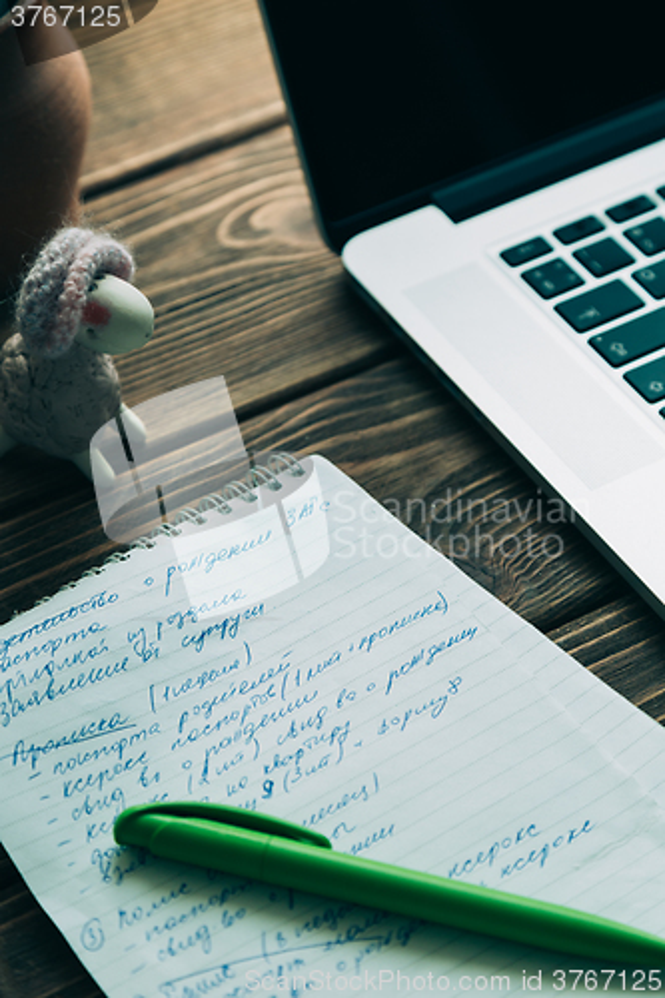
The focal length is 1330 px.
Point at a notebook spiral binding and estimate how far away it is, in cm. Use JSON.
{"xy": [204, 507], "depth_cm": 30.2}
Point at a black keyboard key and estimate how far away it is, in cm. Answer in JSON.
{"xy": [598, 306], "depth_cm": 31.0}
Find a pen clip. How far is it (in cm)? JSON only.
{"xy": [232, 819], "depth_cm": 25.3}
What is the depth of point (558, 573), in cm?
29.0
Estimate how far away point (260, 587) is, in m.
0.286
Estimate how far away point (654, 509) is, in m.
0.280
